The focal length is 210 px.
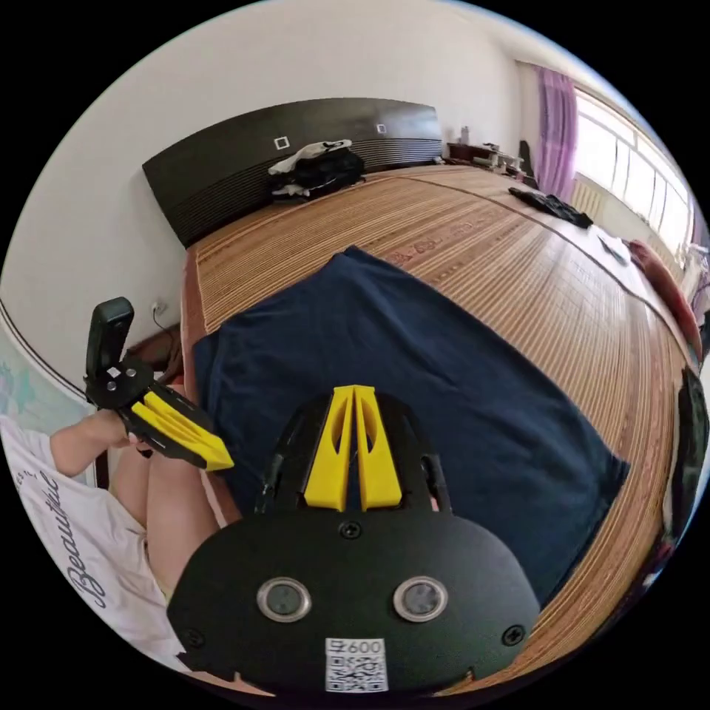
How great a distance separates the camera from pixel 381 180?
0.800m

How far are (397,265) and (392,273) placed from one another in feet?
0.146

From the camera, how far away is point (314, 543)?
40 millimetres

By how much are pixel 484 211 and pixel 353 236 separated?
0.481 metres

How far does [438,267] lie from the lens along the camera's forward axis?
379mm

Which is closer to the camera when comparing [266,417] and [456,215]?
[266,417]

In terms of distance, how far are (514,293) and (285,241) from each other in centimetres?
59.6

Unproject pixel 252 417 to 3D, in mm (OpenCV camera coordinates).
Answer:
(-138, 72, 256)

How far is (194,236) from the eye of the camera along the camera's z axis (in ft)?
2.734

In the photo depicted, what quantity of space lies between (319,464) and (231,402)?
0.260 meters

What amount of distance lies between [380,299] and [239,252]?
1.728 ft

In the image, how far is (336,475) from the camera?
6.6cm

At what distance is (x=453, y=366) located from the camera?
0.257m

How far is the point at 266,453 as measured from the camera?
230 millimetres

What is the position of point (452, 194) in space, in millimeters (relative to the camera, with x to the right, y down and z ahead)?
(390, -674, 615)

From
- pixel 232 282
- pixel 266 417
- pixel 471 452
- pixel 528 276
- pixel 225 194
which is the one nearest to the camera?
pixel 471 452

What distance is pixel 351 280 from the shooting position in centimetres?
36.9

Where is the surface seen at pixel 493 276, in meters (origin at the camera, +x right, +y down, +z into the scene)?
(0.282, -0.178, 0.349)

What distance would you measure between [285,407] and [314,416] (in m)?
0.185

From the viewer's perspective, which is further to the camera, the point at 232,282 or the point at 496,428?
the point at 232,282

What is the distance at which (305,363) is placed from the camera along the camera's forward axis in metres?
0.286

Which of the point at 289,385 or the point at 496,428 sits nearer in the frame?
the point at 496,428

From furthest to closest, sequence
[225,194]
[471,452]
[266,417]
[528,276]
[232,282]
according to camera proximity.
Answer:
[225,194]
[232,282]
[528,276]
[266,417]
[471,452]
